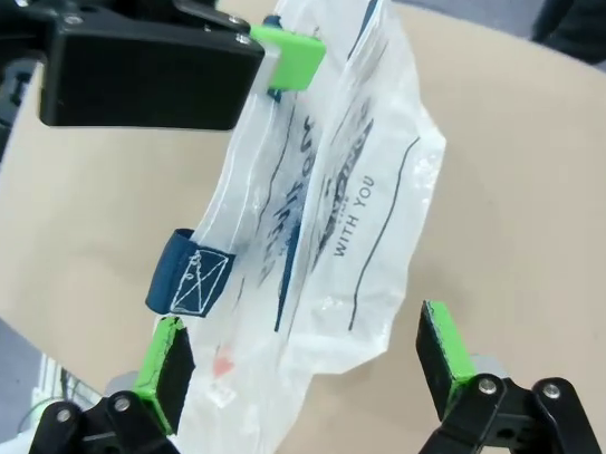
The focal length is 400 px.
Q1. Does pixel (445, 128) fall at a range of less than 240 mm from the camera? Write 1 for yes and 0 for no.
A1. 0

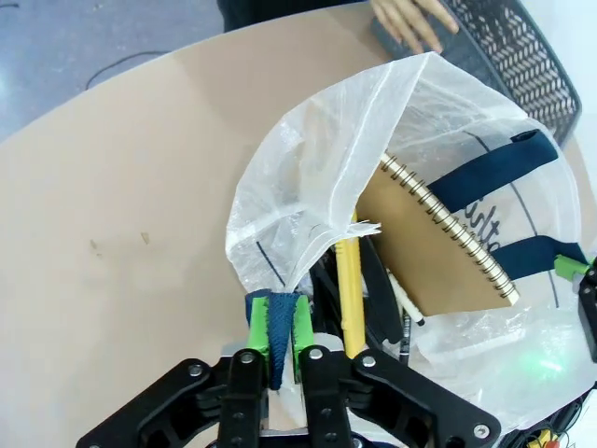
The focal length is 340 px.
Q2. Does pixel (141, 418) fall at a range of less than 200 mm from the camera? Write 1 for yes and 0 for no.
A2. 1

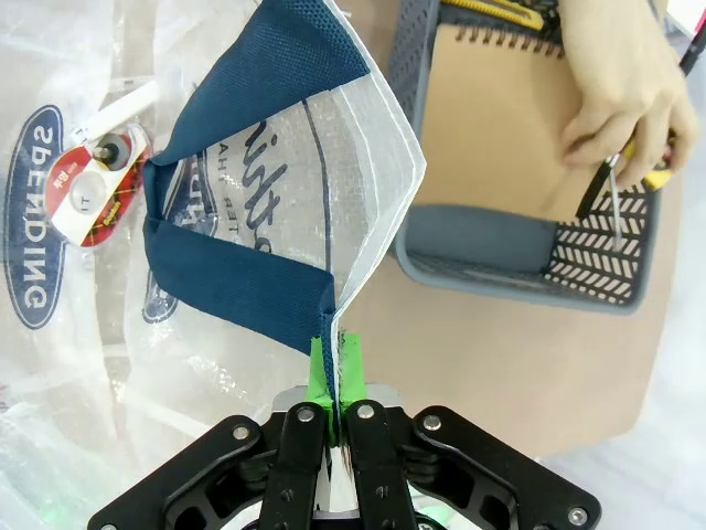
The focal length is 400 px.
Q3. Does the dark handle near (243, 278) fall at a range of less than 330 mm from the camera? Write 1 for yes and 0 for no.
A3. 1

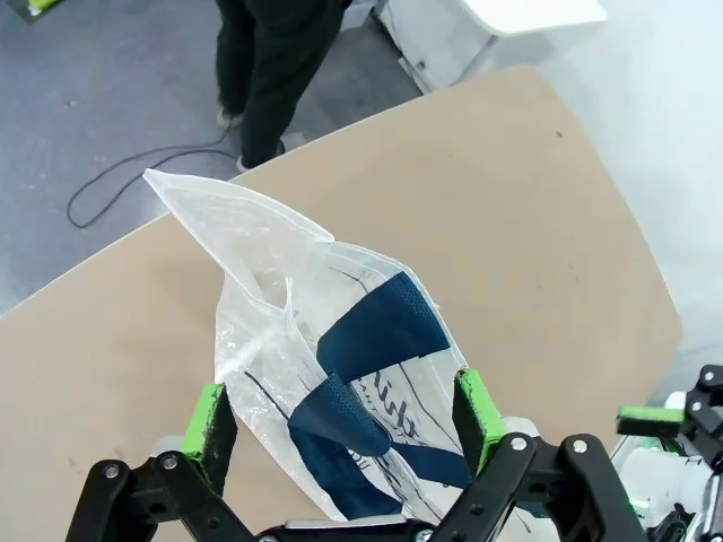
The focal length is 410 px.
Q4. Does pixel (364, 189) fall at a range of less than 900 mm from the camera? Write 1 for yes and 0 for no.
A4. 1

